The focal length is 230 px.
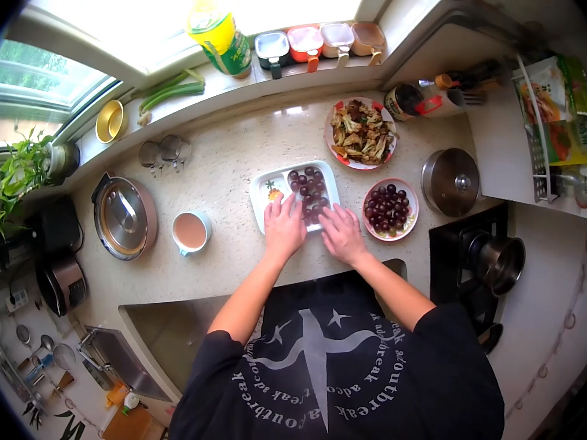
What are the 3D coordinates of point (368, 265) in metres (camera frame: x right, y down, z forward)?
(0.179, 0.111, 0.518)

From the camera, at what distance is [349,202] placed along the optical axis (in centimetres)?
63.6

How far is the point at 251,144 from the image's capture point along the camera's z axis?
0.610m

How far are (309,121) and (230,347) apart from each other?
0.576 m

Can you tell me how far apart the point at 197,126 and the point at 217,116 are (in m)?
0.071

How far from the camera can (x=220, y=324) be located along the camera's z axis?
1.233 ft

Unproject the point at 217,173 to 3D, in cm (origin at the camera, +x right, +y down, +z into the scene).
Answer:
(-22.1, -13.4, 62.5)

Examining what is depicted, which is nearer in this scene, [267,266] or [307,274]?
[267,266]

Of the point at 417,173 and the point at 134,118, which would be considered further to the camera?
the point at 417,173

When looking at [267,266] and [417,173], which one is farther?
[417,173]

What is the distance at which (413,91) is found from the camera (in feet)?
1.336

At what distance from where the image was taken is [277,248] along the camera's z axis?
51.1 cm

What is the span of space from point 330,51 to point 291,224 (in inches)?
16.13

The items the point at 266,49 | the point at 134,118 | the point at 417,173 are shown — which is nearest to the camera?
the point at 266,49

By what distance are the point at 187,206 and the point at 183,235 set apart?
0.095 metres

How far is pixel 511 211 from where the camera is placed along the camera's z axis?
24.05 inches

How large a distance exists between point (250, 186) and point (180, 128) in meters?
0.278

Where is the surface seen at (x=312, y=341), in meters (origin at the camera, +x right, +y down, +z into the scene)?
(0.031, 0.203, 0.338)

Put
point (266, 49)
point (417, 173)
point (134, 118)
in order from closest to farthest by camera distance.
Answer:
1. point (266, 49)
2. point (134, 118)
3. point (417, 173)

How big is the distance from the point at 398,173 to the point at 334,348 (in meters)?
0.524

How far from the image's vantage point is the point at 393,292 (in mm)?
458

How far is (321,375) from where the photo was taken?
0.812 feet

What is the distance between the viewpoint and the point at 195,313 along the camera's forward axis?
5.258 ft
